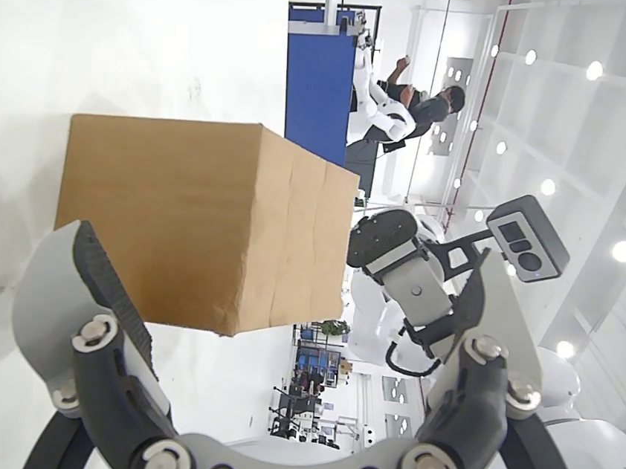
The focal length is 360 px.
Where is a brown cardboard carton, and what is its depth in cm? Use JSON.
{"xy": [221, 227], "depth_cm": 13.6}
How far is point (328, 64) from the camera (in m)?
1.09
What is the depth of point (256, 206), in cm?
13.7
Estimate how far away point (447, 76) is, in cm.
673.0
